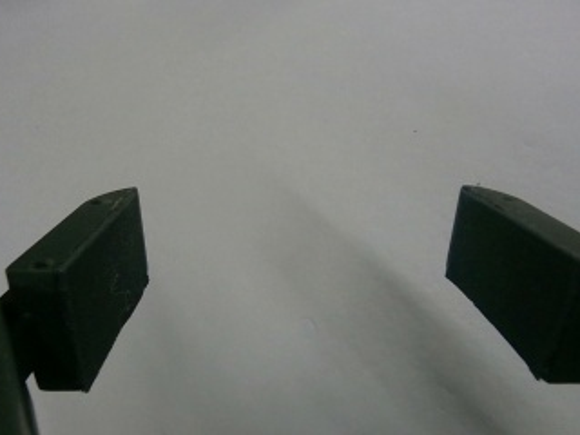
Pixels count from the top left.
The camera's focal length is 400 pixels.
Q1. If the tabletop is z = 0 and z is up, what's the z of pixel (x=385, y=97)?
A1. 0.0 cm

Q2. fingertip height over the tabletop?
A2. 3.6 cm

